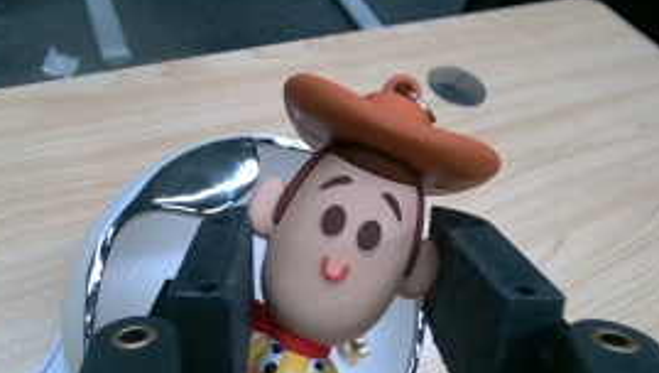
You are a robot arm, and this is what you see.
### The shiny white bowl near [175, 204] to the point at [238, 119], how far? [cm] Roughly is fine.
21 cm

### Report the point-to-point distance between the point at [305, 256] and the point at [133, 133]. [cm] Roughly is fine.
28 cm

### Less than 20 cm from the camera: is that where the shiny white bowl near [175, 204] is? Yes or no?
yes

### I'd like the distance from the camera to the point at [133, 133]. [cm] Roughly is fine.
34 cm

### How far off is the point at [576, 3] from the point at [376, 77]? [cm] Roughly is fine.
28 cm

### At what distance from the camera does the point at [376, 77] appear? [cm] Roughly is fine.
43 cm

